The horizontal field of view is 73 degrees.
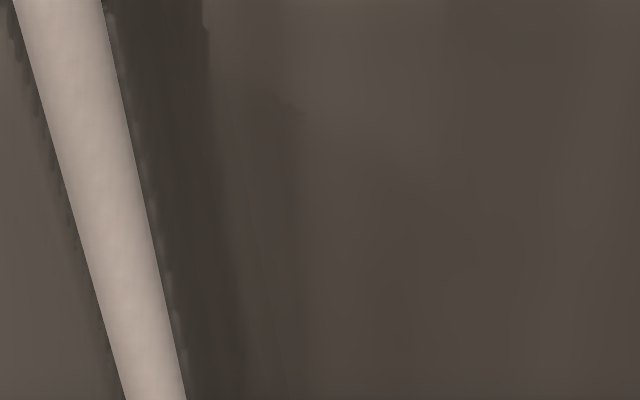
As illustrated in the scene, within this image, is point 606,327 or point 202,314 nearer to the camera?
point 606,327

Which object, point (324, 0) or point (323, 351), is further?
point (323, 351)

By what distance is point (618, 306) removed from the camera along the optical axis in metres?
0.070

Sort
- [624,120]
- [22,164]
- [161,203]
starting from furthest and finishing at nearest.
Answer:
[161,203] > [22,164] > [624,120]

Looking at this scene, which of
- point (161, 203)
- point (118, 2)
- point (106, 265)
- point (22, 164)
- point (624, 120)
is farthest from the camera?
point (106, 265)

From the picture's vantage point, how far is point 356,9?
0.356 feet

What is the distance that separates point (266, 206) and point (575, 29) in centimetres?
14.5

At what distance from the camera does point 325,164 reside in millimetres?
140

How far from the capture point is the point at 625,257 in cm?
6.8

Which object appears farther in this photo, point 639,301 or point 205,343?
point 205,343

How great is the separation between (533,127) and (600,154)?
0.012 m

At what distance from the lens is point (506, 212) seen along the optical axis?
84 millimetres

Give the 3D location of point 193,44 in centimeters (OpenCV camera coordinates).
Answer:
(-6.7, -8.2, 22.7)

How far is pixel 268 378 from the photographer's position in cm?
25.5

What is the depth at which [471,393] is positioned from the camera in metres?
0.106

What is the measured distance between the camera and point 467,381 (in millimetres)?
106

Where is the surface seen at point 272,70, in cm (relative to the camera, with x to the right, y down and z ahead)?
(-1.7, -4.7, 15.6)

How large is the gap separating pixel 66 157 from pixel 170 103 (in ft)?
0.866

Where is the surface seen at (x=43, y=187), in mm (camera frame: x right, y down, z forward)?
(-96, -4, 149)

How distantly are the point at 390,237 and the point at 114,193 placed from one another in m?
0.493

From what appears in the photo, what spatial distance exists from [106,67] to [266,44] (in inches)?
16.09

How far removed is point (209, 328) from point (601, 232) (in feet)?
1.160

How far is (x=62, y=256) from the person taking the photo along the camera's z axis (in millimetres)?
149
